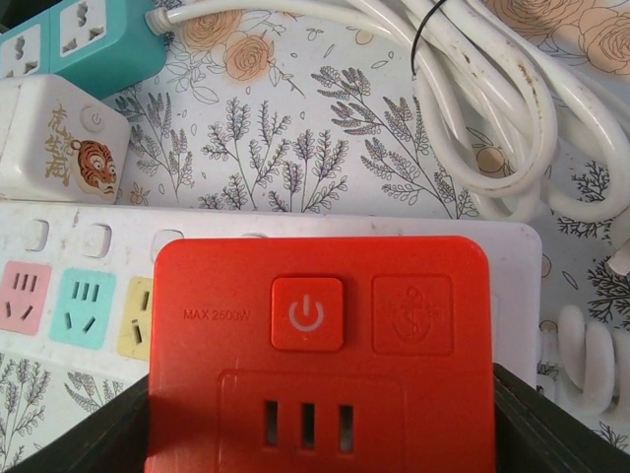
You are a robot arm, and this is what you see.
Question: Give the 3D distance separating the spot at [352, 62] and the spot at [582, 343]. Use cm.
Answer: 15.5 cm

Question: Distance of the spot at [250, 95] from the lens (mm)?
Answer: 224 mm

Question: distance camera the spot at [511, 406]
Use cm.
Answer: 6.8 cm

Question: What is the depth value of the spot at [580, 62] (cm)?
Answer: 17.0 cm

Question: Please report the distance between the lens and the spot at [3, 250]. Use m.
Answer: 0.219 m

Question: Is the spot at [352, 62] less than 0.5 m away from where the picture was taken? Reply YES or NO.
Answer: YES

